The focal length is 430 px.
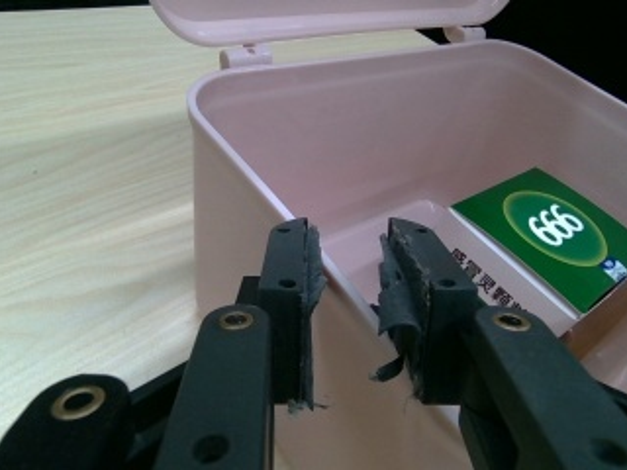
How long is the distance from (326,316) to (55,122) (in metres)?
0.309

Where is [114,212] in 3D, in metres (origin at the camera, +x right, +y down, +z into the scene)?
(-0.126, -0.014, 0.268)

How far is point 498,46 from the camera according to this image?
251 millimetres

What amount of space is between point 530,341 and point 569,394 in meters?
0.011

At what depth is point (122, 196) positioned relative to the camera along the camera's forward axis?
27.8 cm

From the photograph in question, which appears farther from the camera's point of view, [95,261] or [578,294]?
[95,261]

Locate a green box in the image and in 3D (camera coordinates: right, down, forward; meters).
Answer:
(496, 284), at (0.088, 0.024, 0.204)

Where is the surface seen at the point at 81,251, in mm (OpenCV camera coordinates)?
(-134, 10, 244)

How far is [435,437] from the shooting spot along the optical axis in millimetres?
82

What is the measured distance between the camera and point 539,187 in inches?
9.39

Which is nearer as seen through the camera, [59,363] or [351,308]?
[351,308]

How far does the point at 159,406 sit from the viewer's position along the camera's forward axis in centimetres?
6.5

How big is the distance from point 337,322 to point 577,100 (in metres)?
0.223

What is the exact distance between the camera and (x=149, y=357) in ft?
0.689

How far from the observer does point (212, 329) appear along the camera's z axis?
0.067 m

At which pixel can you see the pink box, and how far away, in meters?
[232, 196], 0.128 meters

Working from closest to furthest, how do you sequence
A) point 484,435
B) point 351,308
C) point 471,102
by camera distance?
point 484,435, point 351,308, point 471,102

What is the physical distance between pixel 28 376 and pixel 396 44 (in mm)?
540

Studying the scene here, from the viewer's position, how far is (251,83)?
16.7 cm
